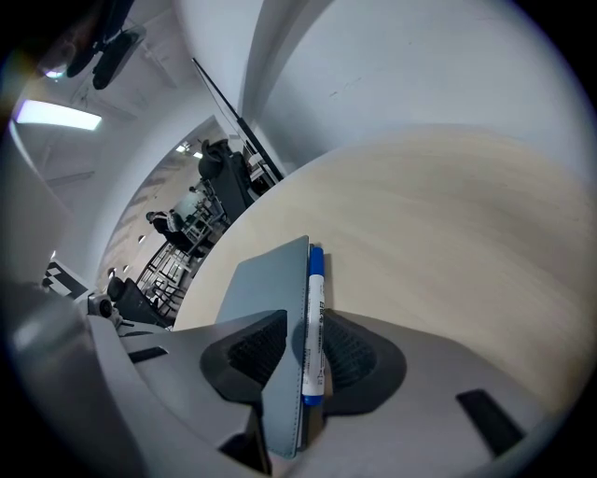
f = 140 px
Prompt: Where along the depth axis is the surface at (x=317, y=337), counting from the camera? Round it.
Response: About 11 cm.

Prompt: Tell me the distance from the camera to the surface at (x=239, y=168). Round it.
Response: About 73 cm.

Prompt: Give the depth of the surface at (x=265, y=258) relative to the camera. Round it.
Response: About 20 cm.

Prompt: How much farther off is the surface at (x=252, y=173) than the surface at (x=283, y=283)? Round it.
Response: About 243 cm.

